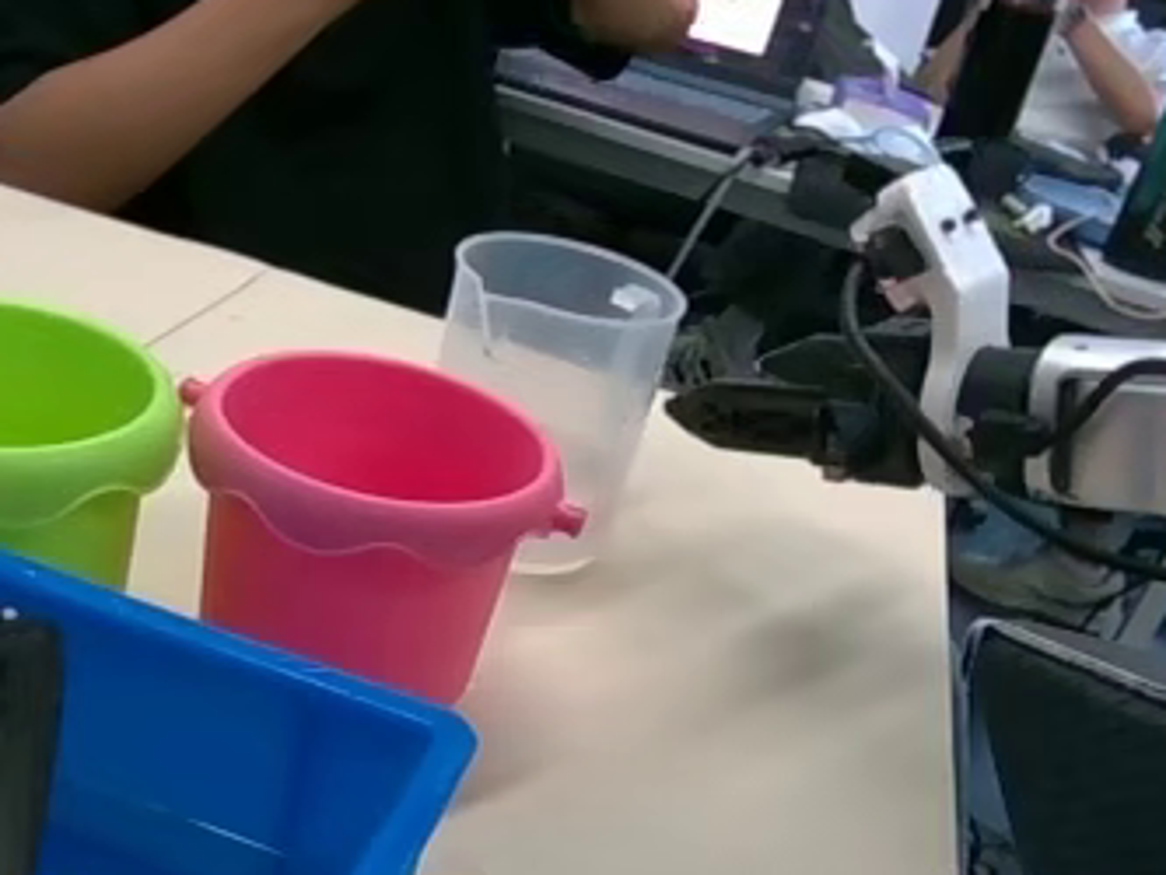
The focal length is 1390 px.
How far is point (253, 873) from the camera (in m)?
0.338
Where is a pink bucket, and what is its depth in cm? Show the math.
Pixel: (309, 565)
Edge pixels: (190, 453), (509, 560)
Span in the image = √((509 − 190)² + (560 − 453)²) = 336 px
Actual span ≈ 9.3 cm
Depth = focal length × actual span / span in the image = 1390 × 9.3 / 336 = 38.5 cm
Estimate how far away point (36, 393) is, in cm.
43.0
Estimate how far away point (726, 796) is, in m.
0.455
